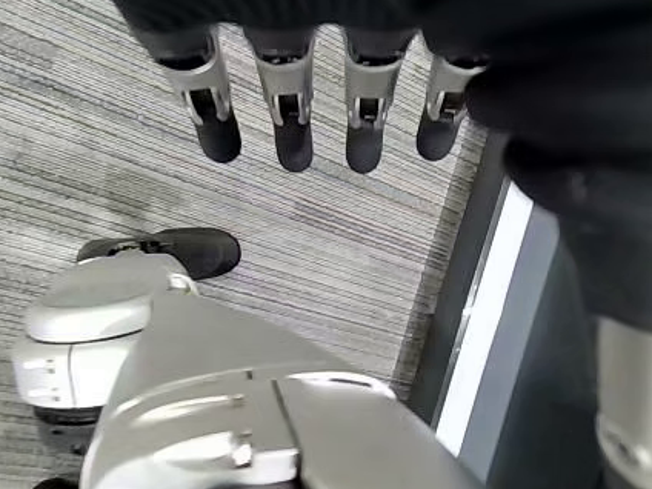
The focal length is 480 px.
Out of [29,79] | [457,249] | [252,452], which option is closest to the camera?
[252,452]

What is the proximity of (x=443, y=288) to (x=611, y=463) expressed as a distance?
2.248ft

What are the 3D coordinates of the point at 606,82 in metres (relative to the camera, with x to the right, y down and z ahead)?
(0.027, -0.016, 0.046)

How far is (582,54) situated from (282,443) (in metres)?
0.105

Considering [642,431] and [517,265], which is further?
[517,265]

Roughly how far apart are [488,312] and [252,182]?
1.137ft

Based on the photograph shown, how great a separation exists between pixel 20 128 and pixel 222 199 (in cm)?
21.6

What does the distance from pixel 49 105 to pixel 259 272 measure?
0.954 ft

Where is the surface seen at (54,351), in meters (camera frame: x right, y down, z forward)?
(-0.152, 0.061, 0.282)

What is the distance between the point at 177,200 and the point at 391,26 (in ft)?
1.803

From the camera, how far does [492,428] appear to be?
0.601 meters

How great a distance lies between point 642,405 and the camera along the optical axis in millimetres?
58

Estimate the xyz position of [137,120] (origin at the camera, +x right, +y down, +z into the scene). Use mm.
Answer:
(-214, -140, 581)

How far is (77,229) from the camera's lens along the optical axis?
57.1 centimetres

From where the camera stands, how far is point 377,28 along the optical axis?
8.3 cm

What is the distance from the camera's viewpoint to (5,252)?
1.807 feet

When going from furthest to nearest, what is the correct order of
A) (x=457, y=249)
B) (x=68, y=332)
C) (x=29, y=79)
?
(x=457, y=249)
(x=29, y=79)
(x=68, y=332)

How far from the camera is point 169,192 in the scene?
23.49 inches

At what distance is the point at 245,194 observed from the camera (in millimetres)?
625

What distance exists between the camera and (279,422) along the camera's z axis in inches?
5.03

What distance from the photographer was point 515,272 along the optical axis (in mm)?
590

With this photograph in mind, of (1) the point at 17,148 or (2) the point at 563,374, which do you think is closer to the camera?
(1) the point at 17,148

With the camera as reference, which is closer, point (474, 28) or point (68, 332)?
point (474, 28)
